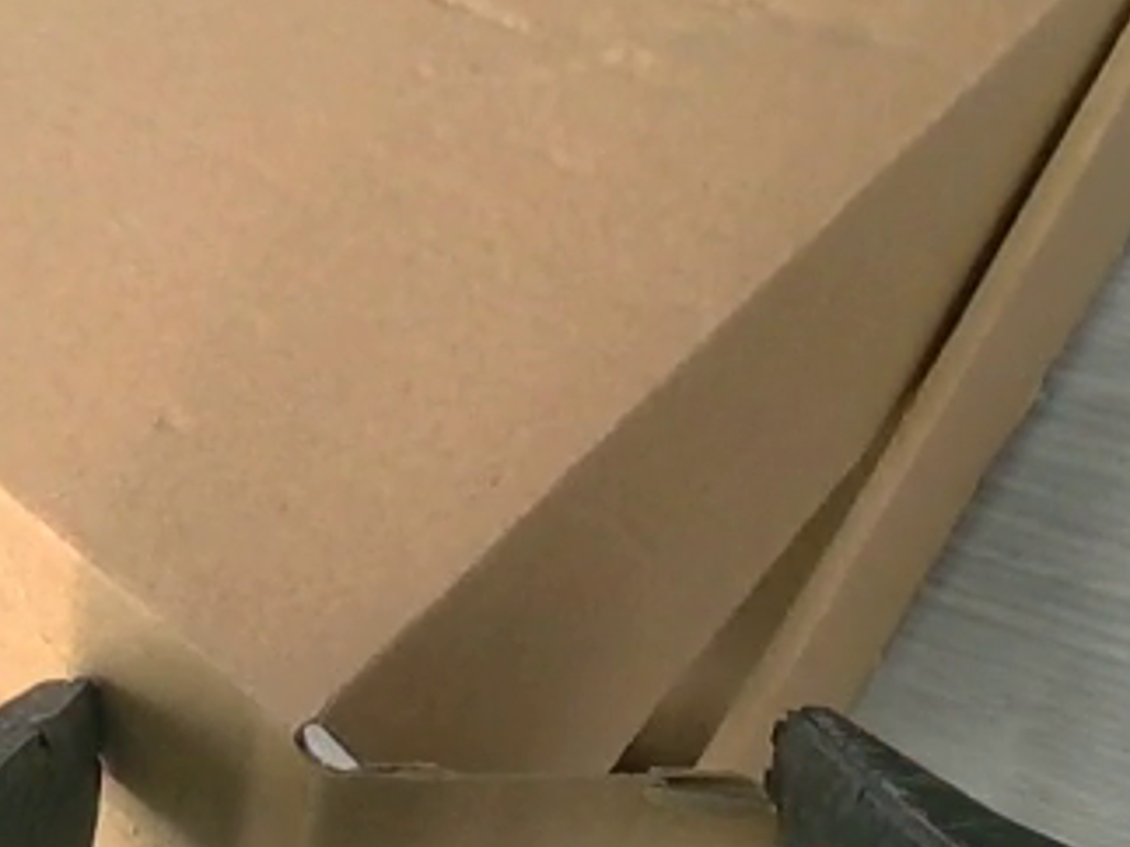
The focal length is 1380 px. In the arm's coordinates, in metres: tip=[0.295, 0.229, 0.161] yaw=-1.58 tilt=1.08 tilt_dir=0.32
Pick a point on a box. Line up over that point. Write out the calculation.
Box: pixel (407, 246)
Going straight down, the gripper lands at: (430, 724)
Offset right in the image ~ -0.008 m
Offset up in the image ~ 0.056 m
Image right, in the arm's axes = (cos(yaw), sin(yaw)) = (cos(-1.58), sin(-1.58)) = (-0.009, -1.000)
Image up, in the arm's axes = (-sin(yaw), cos(yaw)) = (1.000, -0.009)
Move = offset right * image right + offset up * image up = -0.008 * (-0.009, -1.000) + 0.056 * (1.000, -0.009) = (0.056, 0.007) m
New position = tip + move = (0.295, 0.229) + (0.056, 0.007) = (0.351, 0.236) m
Length of the move = sqrt(0.056**2 + 0.007**2) = 0.056 m
Lined up to begin with (within 0.02 m)? 0.056 >= 0.02, so no
